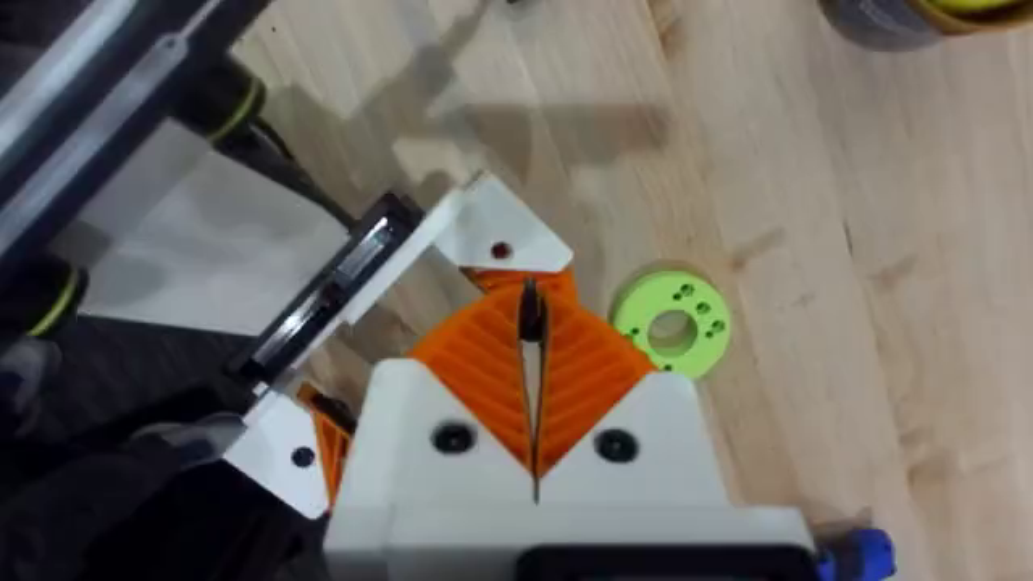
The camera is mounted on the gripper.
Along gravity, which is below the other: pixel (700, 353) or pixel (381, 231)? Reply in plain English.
Pixel (700, 353) is lower.
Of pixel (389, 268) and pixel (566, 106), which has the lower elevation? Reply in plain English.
Pixel (566, 106) is lower.
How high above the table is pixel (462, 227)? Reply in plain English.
It's 18.1 cm up.
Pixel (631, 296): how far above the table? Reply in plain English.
It's 1.8 cm up.
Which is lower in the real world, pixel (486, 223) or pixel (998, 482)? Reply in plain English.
It's pixel (998, 482).
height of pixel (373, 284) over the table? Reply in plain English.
It's 19.9 cm up.
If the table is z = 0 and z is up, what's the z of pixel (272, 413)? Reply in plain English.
It's 19.1 cm up.
